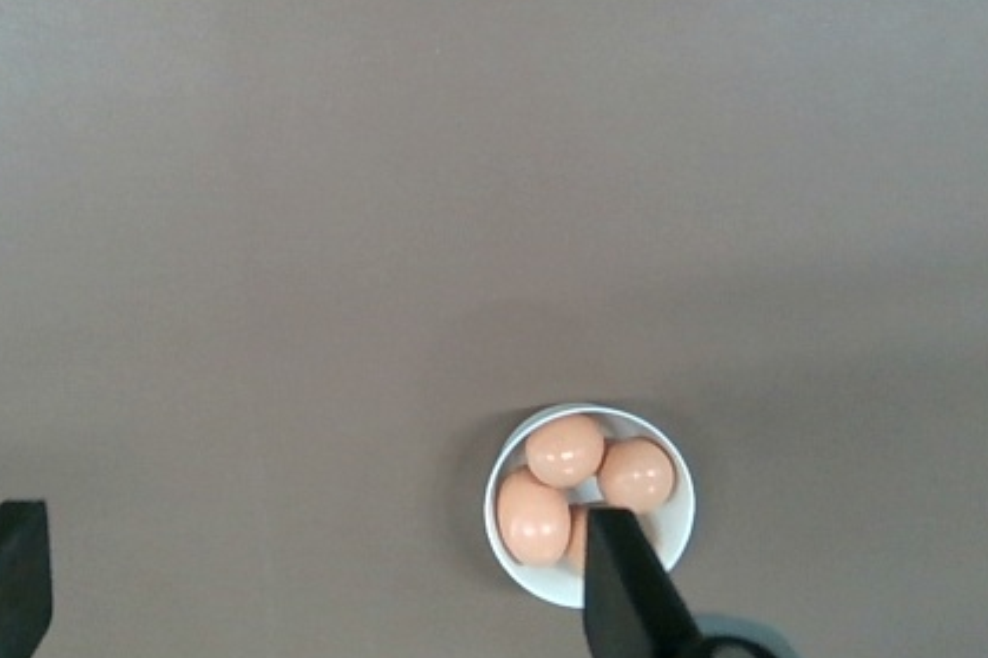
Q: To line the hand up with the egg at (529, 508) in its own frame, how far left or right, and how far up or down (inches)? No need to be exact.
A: 4 right, 6 down
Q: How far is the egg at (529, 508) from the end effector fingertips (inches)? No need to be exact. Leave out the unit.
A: 15
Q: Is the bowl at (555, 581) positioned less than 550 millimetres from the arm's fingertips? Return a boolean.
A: true
